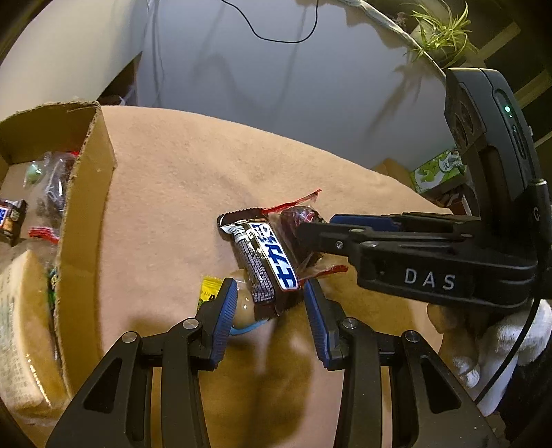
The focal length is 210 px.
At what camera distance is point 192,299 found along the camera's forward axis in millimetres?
137

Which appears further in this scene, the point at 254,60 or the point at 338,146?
the point at 338,146

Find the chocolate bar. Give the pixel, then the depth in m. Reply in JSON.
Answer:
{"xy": [264, 264], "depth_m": 0.140}

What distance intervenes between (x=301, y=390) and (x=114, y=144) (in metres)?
0.273

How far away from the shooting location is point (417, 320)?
8.57 inches

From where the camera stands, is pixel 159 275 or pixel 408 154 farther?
pixel 408 154

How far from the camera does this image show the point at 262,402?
0.420ft

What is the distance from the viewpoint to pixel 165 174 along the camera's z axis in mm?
154

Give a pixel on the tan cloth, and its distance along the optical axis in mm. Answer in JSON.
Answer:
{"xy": [207, 165], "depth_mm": 171}

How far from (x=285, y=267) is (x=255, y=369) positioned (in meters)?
0.085

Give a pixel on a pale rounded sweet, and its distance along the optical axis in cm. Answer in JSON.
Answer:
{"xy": [242, 310], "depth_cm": 12.9}

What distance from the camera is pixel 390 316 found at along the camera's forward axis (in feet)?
0.657

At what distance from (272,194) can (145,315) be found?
0.143 m

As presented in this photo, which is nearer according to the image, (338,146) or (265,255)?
(265,255)

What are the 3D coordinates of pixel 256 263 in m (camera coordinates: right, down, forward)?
(-0.010, 0.023, 0.140)

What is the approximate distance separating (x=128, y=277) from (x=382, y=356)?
0.516ft

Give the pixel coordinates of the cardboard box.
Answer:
[86,207]

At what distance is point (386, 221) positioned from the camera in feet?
0.472

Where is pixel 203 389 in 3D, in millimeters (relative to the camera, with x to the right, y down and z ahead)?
(-50, 119, 116)

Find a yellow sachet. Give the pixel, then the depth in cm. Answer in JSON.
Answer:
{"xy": [210, 291], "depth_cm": 13.8}

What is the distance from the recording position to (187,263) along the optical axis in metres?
0.143

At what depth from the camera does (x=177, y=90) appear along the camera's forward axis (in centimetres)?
49.9
